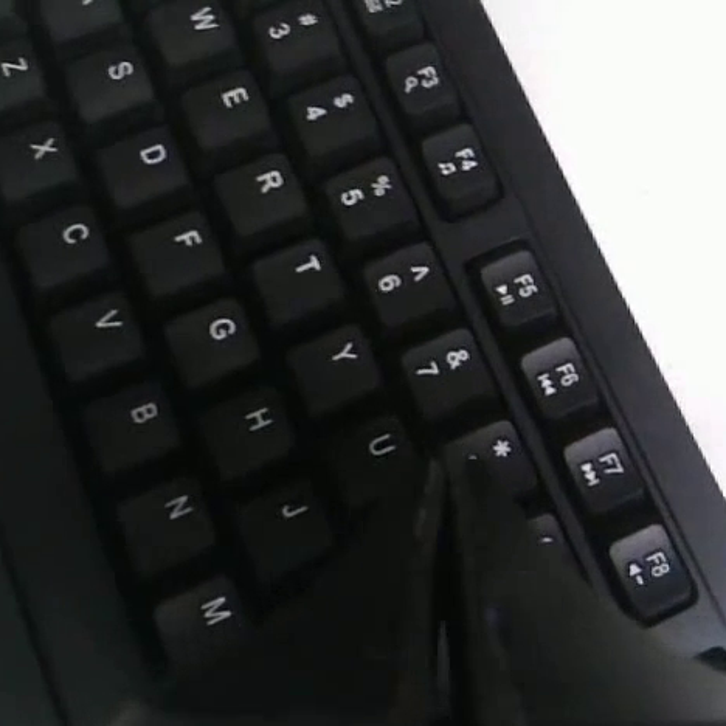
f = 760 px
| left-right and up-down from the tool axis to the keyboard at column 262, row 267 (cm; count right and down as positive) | (-3.4, -3.6) |
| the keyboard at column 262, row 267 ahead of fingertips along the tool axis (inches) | 1.6 |
